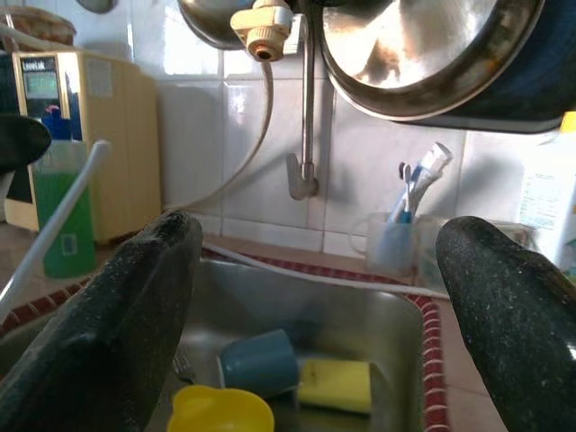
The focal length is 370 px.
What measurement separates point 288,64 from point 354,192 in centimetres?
22.2

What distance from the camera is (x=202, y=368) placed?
52.9cm

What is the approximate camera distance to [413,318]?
1.420 ft

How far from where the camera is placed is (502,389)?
0.233 feet

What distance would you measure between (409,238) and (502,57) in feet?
0.77

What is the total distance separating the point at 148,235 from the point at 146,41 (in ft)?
2.26

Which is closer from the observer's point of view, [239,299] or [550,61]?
[550,61]

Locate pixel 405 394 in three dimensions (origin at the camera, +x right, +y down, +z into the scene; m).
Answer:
(0.133, 0.205, 0.402)

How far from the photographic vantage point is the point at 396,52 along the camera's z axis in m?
0.43

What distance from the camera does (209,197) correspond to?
64.7 centimetres

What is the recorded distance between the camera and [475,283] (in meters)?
0.08

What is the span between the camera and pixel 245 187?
62.3 centimetres

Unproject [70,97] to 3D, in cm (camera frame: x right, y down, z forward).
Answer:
(-29.4, -15.4, 49.7)

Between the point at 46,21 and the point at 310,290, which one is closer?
the point at 310,290

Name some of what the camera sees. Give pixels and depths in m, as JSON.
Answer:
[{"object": "yellow dish", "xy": [220, 409], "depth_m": 0.402}, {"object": "blue cup", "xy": [258, 364], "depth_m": 0.454}, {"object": "yellow sponge", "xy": [335, 382], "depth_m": 0.472}]

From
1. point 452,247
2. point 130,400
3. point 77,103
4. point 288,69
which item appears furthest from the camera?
point 288,69

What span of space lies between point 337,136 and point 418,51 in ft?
0.56

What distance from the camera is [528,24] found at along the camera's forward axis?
1.256 feet
